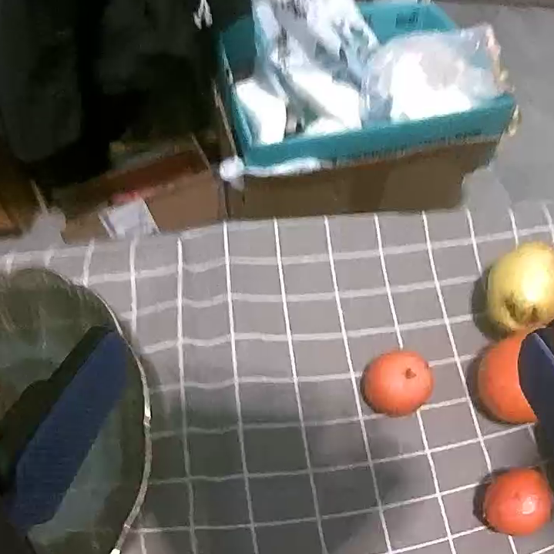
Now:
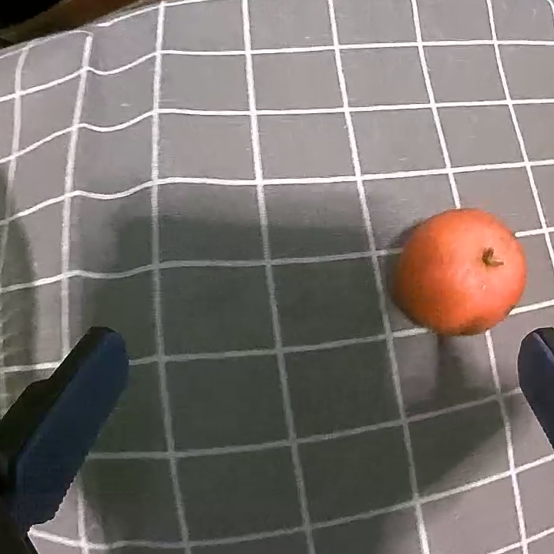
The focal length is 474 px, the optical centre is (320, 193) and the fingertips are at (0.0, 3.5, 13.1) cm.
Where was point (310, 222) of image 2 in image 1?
[317, 359]
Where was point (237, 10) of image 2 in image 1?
[272, 234]
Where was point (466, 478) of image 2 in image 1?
[408, 497]
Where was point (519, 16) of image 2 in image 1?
[447, 225]
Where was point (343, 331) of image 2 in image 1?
[336, 415]
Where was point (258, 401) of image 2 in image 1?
[290, 449]
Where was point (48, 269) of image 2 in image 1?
[170, 381]
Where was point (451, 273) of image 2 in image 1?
[389, 382]
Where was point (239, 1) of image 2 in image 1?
[272, 228]
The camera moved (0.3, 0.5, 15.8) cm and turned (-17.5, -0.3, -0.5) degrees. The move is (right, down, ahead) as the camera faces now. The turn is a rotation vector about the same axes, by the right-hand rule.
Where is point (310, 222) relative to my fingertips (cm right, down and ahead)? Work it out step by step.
Same point in image 1: (317, 359)
Lens distortion: too large to triangulate
Depth by eye ≈ 18.2 cm
Right of the camera = (x - centre x) × depth / focal length = (310 - 320) × 18.2 / 474 = -0.4 cm
Down from the camera = (y - centre y) × depth / focal length = (222 - 193) × 18.2 / 474 = 1.1 cm
From the fingertips = (right, down, depth) - fingertips = (-0.4, 1.1, 18.2) - (0.0, 3.5, 13.1) = (-0.4, -2.4, 5.1) cm
If I closed now, would that point be between the fingertips? no
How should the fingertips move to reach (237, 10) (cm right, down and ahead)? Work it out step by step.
Same point in image 1: (272, 234)
Lens distortion: too large to triangulate
Depth by eye ≈ 21.1 cm
Right of the camera ≈ -3.9 cm
Down from the camera ≈ -8.7 cm
From the fingertips = (right, down, depth) - fingertips = (-3.9, -8.7, 21.1) - (0.0, 3.5, 13.1) = (-3.9, -12.2, 8.0) cm
If I closed now, would that point be between the fingertips? no
